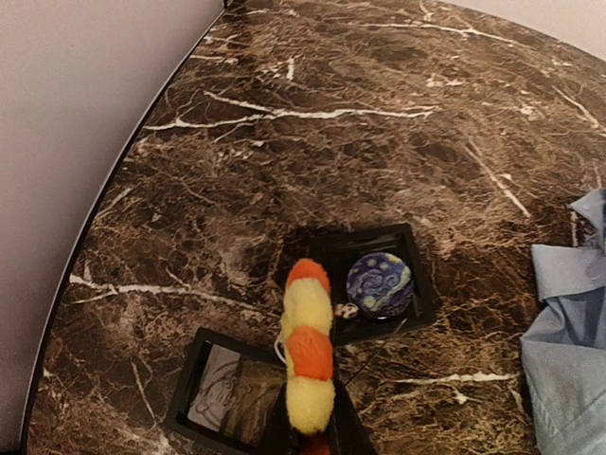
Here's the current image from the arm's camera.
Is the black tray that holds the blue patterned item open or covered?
The tray is open at the top.
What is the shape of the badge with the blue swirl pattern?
The badge is round.
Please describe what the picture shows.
The picture shows a brown marbled surface with white veins, on which there are two black trays, one holding a round blue patterned badge, with a fuzzy orange and yellow object in front of them and light blue fabric at the right edge.
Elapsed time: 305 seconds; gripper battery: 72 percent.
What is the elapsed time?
The elapsed time is 305 seconds.
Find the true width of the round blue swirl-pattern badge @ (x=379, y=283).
The round blue swirl-pattern badge @ (x=379, y=283) measures 43 mm across.
